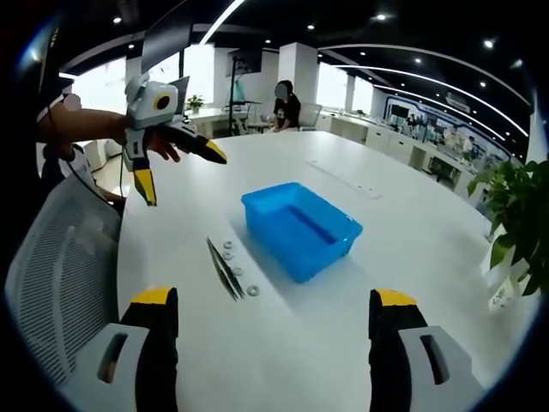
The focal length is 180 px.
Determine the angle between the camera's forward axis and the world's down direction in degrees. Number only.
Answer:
56
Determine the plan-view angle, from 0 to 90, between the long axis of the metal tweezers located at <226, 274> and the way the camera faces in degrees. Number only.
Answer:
33
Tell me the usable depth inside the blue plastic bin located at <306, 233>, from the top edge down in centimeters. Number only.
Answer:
5
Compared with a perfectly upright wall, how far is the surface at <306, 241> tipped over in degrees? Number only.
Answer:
90
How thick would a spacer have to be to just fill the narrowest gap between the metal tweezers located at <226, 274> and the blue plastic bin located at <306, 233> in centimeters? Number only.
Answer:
6
